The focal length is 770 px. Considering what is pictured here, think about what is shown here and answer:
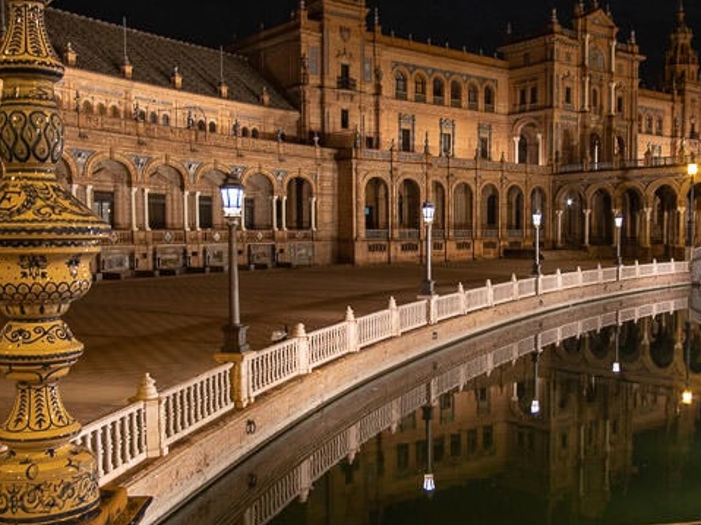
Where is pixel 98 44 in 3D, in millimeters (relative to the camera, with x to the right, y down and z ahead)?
(-13239, -11559, 43422)

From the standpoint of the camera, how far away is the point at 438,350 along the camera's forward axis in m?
21.2

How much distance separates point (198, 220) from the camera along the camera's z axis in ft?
128

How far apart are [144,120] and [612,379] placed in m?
28.4

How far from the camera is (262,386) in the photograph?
12820 millimetres

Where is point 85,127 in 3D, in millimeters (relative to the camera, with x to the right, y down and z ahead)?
(-10488, -5344, 32541)

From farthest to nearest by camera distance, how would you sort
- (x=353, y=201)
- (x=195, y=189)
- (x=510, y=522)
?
(x=353, y=201) → (x=195, y=189) → (x=510, y=522)

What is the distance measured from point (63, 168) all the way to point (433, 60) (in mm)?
31499

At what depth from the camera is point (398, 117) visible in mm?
53872

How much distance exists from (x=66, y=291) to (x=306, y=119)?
48.5 metres

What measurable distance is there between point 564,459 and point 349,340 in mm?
5239

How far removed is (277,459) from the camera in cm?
1229

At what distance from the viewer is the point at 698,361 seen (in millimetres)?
21051

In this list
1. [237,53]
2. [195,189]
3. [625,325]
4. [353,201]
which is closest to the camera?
[625,325]

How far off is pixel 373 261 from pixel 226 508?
34964 mm

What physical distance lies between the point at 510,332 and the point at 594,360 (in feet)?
14.3

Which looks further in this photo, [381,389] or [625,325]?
[625,325]

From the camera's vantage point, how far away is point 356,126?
51.5 metres

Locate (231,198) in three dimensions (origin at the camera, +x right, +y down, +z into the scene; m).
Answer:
(-1.91, -1.05, 13.08)

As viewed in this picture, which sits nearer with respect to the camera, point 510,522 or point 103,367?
point 510,522

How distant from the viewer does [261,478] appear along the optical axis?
11.5 metres

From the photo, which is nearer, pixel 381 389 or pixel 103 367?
pixel 103 367

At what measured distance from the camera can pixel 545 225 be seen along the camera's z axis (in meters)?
56.8
